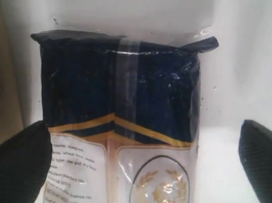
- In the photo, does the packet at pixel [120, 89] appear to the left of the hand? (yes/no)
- Yes.
